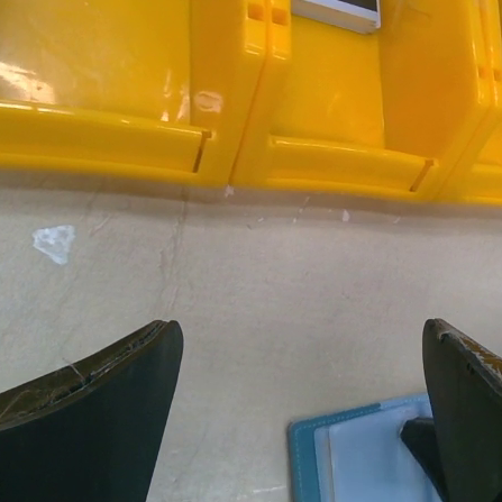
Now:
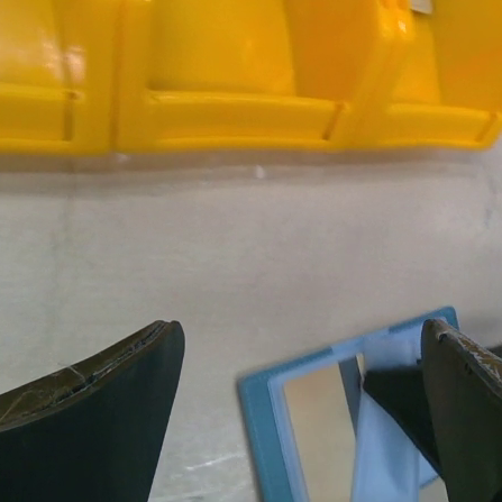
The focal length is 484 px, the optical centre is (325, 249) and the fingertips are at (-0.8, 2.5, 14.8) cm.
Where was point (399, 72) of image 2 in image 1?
[488, 136]
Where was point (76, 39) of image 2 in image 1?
[213, 89]
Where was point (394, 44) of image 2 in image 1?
[488, 110]
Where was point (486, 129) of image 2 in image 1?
out of view
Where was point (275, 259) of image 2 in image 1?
[351, 300]
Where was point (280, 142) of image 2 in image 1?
[371, 190]
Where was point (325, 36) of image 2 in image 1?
[419, 98]
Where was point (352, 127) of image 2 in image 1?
[437, 182]
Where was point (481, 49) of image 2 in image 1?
out of view
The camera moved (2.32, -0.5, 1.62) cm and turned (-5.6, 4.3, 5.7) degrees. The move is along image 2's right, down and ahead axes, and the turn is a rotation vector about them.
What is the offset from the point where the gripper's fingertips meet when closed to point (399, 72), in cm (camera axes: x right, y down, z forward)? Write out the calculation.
Same point in image 1: (488, 136)
Lens distortion: small
With the camera's turn undone = (488, 136) rotated by (5.6, -4.3, -5.7) degrees = (438, 74)
Parallax in x = 438 - 399 = 39 px
Pixels from centre = 438 - 325 = 113 px
Depth = (focal length * move right - pixels from centre * move ahead) / parallax = (484 * 2.32 - 113 * 1.62) / 39 = (1122.88 - 183.06) / 39 = 939.82 / 39 = 24.1 cm
Right of the camera = (x - centre x) * depth / focal length = (399 - 325) * 24.1 / 484 = 3.7 cm
Down from the camera = (y - centre y) * depth / focal length = (72 - 249) * 24.1 / 484 = -8.8 cm
From the fingertips = (right, down, depth) - fingertips = (3.7, -8.8, 24.1) - (-0.8, 2.5, 14.8) = (4.5, -11.3, 9.3) cm
Would closing now pinch that exact spot? no
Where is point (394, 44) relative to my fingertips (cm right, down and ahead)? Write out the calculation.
Same point in image 1: (488, 110)
Lens distortion: small
With the camera's turn undone = (488, 110) rotated by (5.6, -4.3, -5.7) degrees = (436, 47)
Parallax in x = 436 - 394 = 42 px
Pixels from centre = 436 - 325 = 111 px
Depth = (focal length * move right - pixels from centre * move ahead) / parallax = (484 * 2.32 - 111 * 1.62) / 42 = (1122.88 - 179.82) / 42 = 943.06 / 42 = 22.5 cm
Right of the camera = (x - centre x) * depth / focal length = (394 - 325) * 22.5 / 484 = 3.2 cm
Down from the camera = (y - centre y) * depth / focal length = (44 - 249) * 22.5 / 484 = -9.5 cm
From the fingertips = (right, down, depth) - fingertips = (3.2, -9.5, 22.5) - (-0.8, 2.5, 14.8) = (4.0, -12.0, 7.7) cm
Would closing now pinch that exact spot? no
